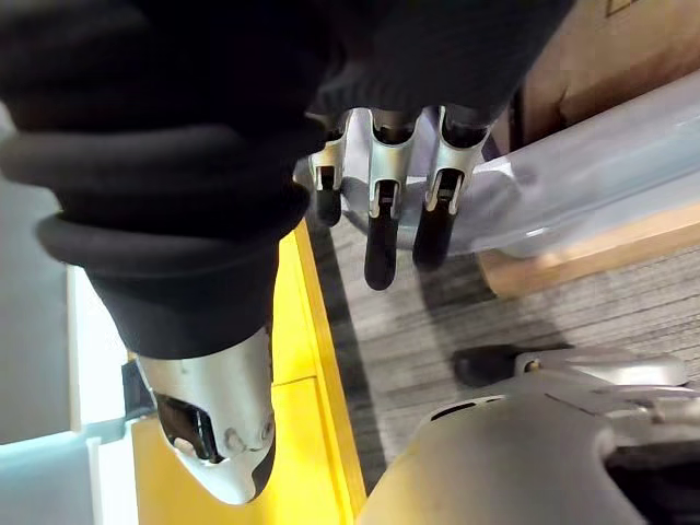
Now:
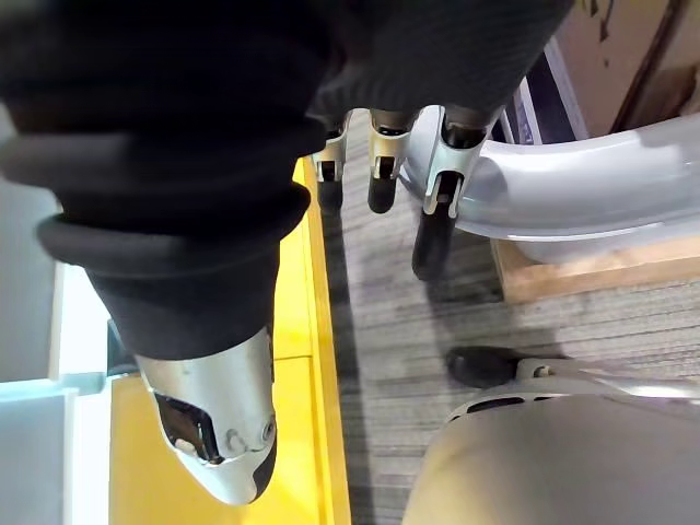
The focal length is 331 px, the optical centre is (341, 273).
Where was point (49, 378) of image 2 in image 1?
[72, 430]
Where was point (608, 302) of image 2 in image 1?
[599, 286]
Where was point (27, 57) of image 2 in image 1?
on the gripper
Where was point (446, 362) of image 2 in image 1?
[451, 365]
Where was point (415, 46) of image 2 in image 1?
on the gripper
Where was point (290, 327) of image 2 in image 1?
[292, 351]
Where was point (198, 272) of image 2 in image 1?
on the gripper
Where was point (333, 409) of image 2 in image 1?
[343, 426]
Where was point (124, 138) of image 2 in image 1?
on the gripper
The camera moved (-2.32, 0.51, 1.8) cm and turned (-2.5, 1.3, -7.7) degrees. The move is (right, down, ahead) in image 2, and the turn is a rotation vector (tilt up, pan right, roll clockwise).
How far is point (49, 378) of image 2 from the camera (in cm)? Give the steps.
Match in image 1: (72, 430)
Lens distortion: small
With the camera's turn undone = (72, 430) rotated by (2.5, -1.3, 7.7) degrees = (46, 378)
Parallax in x = 46 - 49 = -3 px, too small to triangulate
Estimated depth ~ 85.4 cm
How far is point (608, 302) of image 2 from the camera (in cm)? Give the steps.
Match in image 1: (599, 286)
Lens distortion: small
With the camera's turn undone = (599, 286) rotated by (2.5, -1.3, 7.7) degrees = (583, 305)
Parallax in x = 583 - 608 = -25 px
Pixels from centre = 583 - 341 = 242 px
Depth = (focal length * move right - pixels from centre * move ahead) / parallax = (331 * (-2.32) - 242 * 1.8) / (-25) = (-767.92 - 435.6) / (-25) = -1203.52 / (-25) = 48.1 cm
